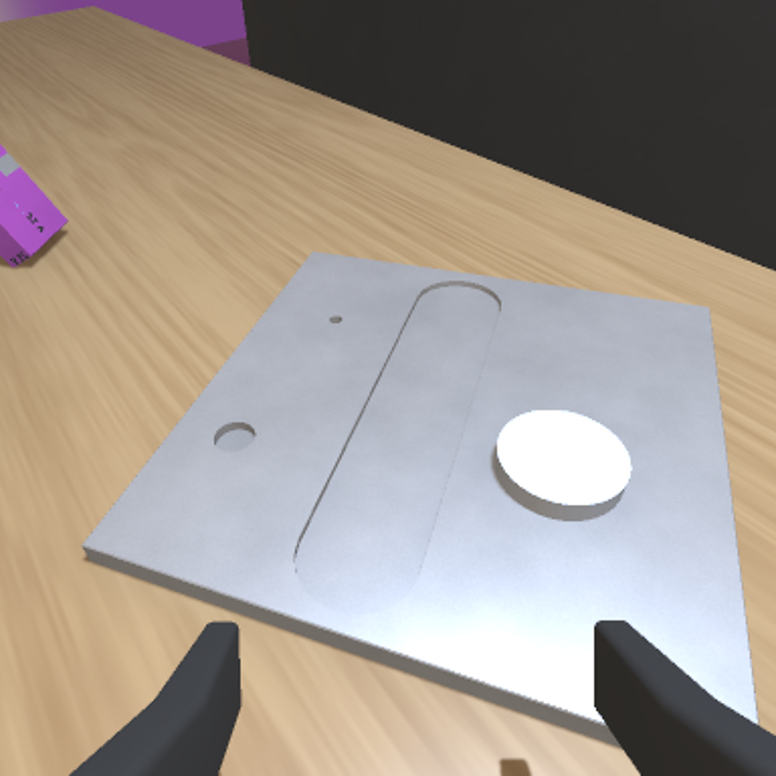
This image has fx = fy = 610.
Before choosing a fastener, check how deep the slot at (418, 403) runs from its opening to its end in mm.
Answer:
3
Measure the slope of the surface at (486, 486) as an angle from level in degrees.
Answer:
1
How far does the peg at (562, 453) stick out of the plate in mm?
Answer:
9
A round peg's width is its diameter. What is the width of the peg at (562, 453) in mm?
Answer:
45
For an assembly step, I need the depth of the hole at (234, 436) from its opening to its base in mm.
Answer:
4
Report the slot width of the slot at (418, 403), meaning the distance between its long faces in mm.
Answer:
42
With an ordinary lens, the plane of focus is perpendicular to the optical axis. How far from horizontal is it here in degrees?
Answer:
48
